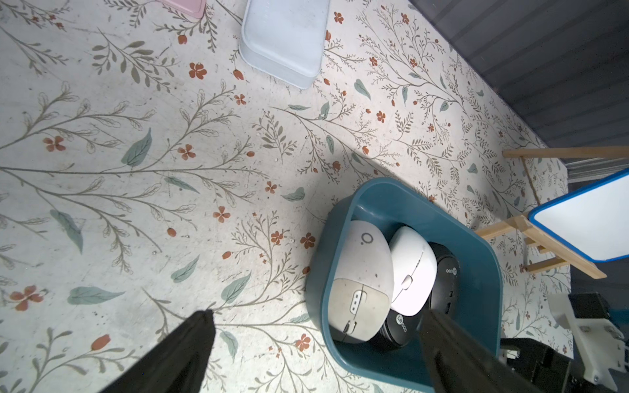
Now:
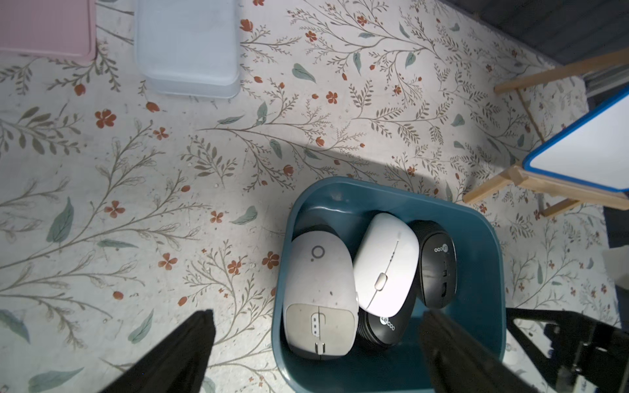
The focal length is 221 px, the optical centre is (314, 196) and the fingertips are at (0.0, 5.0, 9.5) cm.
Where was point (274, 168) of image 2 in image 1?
[325, 160]
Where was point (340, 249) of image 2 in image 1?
[384, 241]
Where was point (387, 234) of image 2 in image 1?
[414, 243]
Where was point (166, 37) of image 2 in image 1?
[271, 21]
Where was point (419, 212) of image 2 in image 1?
[437, 234]
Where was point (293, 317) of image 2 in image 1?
[337, 290]
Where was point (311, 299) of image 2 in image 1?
[357, 277]
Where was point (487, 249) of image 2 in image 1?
[490, 280]
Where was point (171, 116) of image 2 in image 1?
[252, 87]
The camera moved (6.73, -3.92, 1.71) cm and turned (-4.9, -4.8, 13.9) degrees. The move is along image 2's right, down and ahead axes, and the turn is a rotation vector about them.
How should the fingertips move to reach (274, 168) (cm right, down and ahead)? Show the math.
In image 1: (325, 160)
Lens distortion: small
Corrected for the turn = (325, 160) rotated by (4.9, 4.8, -13.9) degrees = (332, 136)
Parallax in x = 332 - 274 = 58 px
Pixels from centre = 332 - 314 = 18 px
Depth = (focal length × move right - pixels from centre × move ahead) / parallax = (221 × 6.73 - 18 × 1.71) / 58 = (1487.33 - 30.78) / 58 = 1456.55 / 58 = 25.1 cm
Right of the camera ≈ -4.6 cm
Down from the camera ≈ -2.9 cm
Offset = (right, down, depth) - fingertips = (-4.6, -2.9, 25.1) - (0.0, 5.0, 9.5) = (-4.6, -7.9, 15.6) cm
Between the fingers? no
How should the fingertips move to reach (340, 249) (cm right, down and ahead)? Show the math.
In image 1: (384, 241)
Lens distortion: small
Corrected for the turn = (384, 241) rotated by (4.9, 4.8, -13.9) degrees = (411, 202)
Parallax in x = 411 - 340 = 71 px
Pixels from centre = 411 - 314 = 97 px
Depth = (focal length × move right - pixels from centre × move ahead) / parallax = (221 × 6.73 - 97 × 1.71) / 71 = (1487.33 - 165.87) / 71 = 1321.46 / 71 = 18.6 cm
Right of the camera ≈ 2.2 cm
Down from the camera ≈ 4.2 cm
Offset = (right, down, depth) - fingertips = (2.2, 4.2, 18.6) - (0.0, 5.0, 9.5) = (2.2, -0.8, 9.1) cm
Between the fingers? no
